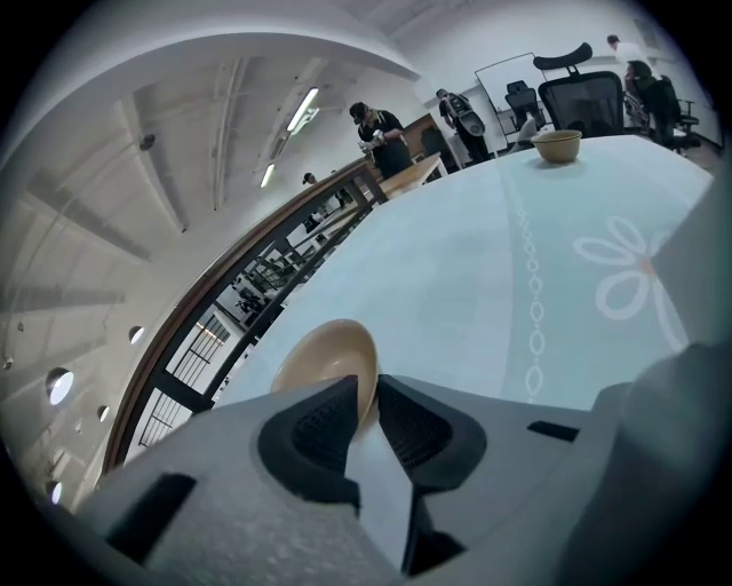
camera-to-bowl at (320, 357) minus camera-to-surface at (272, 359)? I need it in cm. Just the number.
-16.4
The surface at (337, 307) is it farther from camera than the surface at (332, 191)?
No
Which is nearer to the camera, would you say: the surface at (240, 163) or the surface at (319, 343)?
surface at (319, 343)
